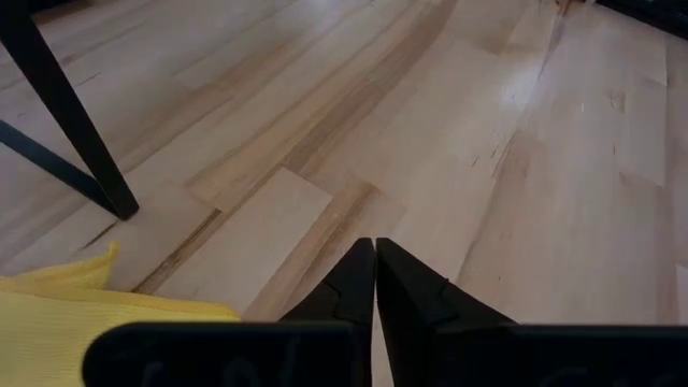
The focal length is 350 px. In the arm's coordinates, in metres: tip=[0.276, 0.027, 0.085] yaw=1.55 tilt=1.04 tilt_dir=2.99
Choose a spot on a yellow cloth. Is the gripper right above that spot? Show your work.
Yellow cloth: at (58, 311)
Spot straight below the gripper: (329, 343)
Error right in the image ≈ -0.119 m
Error up in the image ≈ 0.000 m
Image right, in the arm's axes = (cos(yaw), sin(yaw)) = (cos(1.55), sin(1.55)) = (0.021, 1.000)
Image up, in the arm's axes = (-sin(yaw), cos(yaw)) = (-1.000, 0.021)
Move = error right * image right + error up * image up = -0.119 * (0.021, 1.000) + 0.000 * (-1.000, 0.021) = (-0.002, -0.119) m
Target = tip + move = (0.276, 0.027) + (-0.002, -0.119) = (0.274, -0.092) m
Distance to move = sqrt((-0.002)^2 + (-0.119)^2) = 0.119 m
Lined up (within 0.02 m)? 0.119 >= 0.02, so no
